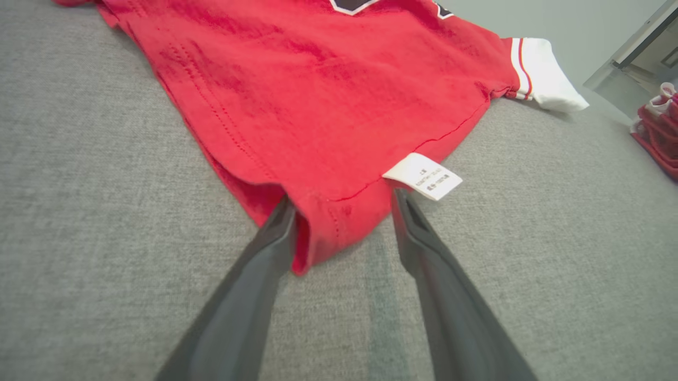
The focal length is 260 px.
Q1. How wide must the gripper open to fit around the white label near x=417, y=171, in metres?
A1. 0.030

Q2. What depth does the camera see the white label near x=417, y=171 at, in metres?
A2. 0.128

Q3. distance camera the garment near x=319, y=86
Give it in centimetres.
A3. 15.6

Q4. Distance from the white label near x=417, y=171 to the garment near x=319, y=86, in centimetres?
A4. 7.9

